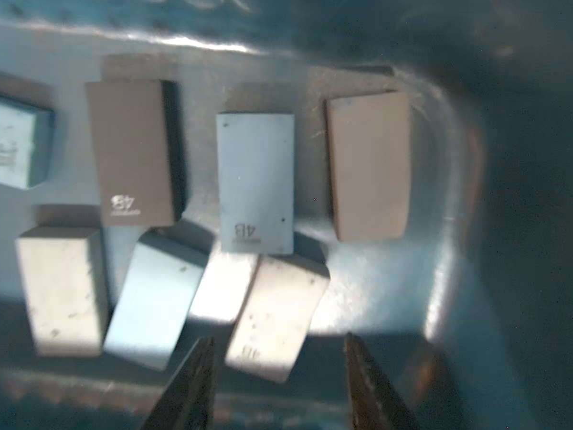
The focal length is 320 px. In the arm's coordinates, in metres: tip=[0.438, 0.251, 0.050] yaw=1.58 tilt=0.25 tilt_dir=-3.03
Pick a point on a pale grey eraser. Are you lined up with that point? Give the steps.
Pale grey eraser: pixel (274, 318)
Spot straight below the gripper: (284, 313)
Offset right in the image ≈ -0.003 m
Offset up in the image ≈ -0.002 m
Image right, in the arm's axes = (cos(yaw), sin(yaw)) = (cos(1.58), sin(1.58)) = (-0.009, 1.000)
Image up, in the arm's axes = (-sin(yaw), cos(yaw)) = (-1.000, -0.009)
Move = offset right × image right + offset up × image up = -0.003 × (-0.009, 1.000) + (-0.002) × (-1.000, -0.009) = (0.002, -0.003) m
Goal = tip + move = (0.438, 0.251) + (0.002, -0.003) = (0.440, 0.248) m
Distance to move = √(0.002² + (-0.003)²) = 0.004 m
Lined up (within 0.02 m)? 0.004 < 0.02, so yes
